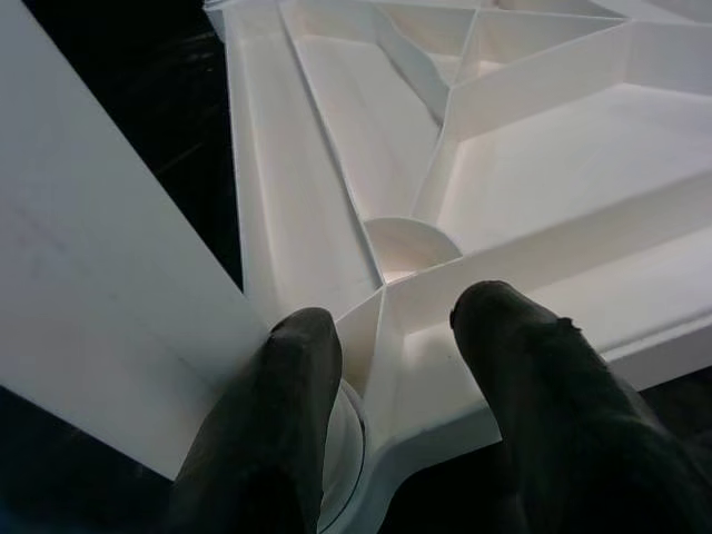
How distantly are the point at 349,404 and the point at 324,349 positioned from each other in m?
0.034

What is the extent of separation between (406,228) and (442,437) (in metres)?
0.073

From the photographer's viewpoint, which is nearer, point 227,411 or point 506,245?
point 227,411

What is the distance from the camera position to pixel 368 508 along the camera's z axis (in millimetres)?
102

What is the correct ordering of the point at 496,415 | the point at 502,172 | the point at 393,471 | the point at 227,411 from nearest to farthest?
the point at 227,411 → the point at 496,415 → the point at 393,471 → the point at 502,172

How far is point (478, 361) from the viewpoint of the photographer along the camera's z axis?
0.091 metres

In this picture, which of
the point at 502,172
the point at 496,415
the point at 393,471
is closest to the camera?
the point at 496,415

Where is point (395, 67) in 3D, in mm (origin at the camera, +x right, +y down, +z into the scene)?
(20, -114, 258)

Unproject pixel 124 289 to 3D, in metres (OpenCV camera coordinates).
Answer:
(-0.033, 0.003, 0.062)

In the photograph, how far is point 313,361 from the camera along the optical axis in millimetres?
72

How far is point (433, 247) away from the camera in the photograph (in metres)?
0.155

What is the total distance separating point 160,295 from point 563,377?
0.194 ft

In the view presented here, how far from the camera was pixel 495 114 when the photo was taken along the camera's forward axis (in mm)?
205

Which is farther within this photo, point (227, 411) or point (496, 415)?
point (496, 415)

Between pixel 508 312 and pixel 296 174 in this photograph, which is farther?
pixel 296 174

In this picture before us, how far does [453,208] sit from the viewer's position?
183 millimetres

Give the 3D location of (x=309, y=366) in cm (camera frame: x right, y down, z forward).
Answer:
(-0.8, 1.6, 7.0)

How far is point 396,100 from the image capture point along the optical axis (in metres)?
0.238

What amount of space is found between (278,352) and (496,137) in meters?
0.168

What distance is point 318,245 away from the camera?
174 millimetres

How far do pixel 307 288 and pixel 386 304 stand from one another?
36mm

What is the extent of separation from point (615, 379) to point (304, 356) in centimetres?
4.5

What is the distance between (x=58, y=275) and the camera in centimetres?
5.7
